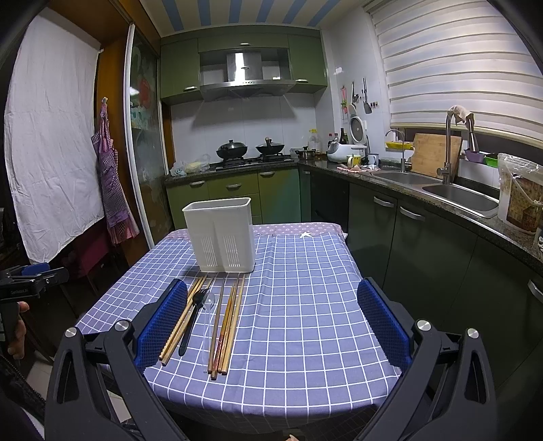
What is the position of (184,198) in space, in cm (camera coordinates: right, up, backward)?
(-79.6, 23.8, -184.3)

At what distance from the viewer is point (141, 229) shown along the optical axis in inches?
52.61

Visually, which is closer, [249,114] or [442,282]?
[442,282]

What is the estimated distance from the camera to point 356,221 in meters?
1.116

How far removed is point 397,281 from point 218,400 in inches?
35.00

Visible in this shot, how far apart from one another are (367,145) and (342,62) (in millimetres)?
987

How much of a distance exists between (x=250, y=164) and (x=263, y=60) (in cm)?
139.8

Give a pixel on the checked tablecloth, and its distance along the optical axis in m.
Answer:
(305, 305), 0.351 m

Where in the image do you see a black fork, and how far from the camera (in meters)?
(189,329), 0.308 meters

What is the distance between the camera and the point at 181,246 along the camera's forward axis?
623 mm

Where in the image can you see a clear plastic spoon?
(209, 305)

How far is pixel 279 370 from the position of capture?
23.2cm

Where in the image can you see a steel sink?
(457, 197)

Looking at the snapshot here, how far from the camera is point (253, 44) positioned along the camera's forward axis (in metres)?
1.547

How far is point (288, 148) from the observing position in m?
2.390

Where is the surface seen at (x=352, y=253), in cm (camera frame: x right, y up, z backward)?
(51.5, -18.3, -121.7)

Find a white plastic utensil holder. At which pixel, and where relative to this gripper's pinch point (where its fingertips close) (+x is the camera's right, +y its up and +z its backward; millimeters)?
(221,233), offset (-102, 16, -300)

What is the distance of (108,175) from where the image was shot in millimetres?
1052

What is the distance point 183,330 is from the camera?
0.304m

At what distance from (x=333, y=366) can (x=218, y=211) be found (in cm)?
34.1
